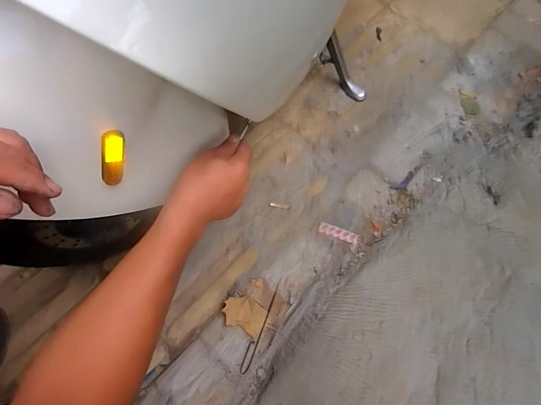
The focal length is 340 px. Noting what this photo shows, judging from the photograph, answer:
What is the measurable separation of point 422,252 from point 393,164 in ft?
0.68

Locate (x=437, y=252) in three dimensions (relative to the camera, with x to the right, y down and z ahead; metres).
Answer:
(0.308, 0.092, 0.631)

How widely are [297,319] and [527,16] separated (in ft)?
3.42

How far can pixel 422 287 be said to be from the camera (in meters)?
0.60

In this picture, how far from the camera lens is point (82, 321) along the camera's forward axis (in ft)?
0.99

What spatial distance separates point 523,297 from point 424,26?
0.73 meters

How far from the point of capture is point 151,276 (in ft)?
1.04

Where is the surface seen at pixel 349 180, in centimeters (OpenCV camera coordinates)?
(16.9, -4.8, 72.6)

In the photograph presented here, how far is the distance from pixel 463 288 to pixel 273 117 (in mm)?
510

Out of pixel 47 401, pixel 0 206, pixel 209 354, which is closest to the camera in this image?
pixel 0 206

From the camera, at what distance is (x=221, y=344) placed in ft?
1.94

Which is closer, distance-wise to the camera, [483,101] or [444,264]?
[444,264]

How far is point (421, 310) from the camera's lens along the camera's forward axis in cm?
57.9

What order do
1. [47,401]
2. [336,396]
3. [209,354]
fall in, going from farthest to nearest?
[209,354] > [336,396] > [47,401]

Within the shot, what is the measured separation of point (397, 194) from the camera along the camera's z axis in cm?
72.2

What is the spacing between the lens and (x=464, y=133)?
30.81 inches

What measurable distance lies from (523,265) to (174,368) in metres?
0.62

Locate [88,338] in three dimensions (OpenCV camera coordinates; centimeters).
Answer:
(-15.7, 11.8, 29.0)

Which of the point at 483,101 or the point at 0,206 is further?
the point at 483,101

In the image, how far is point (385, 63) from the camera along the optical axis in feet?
2.84

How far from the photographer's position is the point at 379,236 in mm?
681

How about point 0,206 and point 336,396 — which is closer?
point 0,206

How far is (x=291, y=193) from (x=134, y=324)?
461mm
